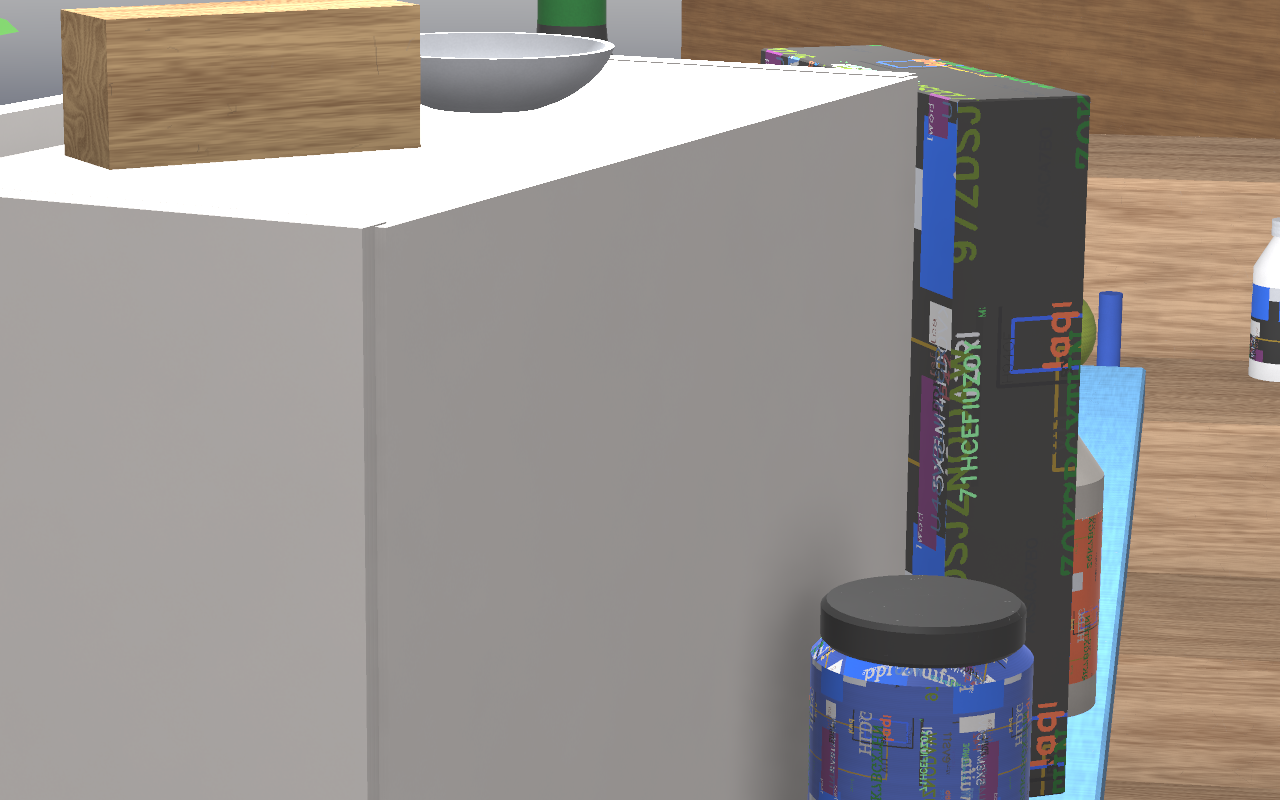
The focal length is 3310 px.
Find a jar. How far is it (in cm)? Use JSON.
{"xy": [920, 692], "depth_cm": 114.8}
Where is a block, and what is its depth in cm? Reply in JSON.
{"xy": [239, 81], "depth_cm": 101.4}
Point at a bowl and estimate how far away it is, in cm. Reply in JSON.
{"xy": [505, 75], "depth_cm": 111.4}
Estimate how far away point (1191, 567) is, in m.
2.911
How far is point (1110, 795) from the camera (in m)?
2.921
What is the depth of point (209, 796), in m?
0.948
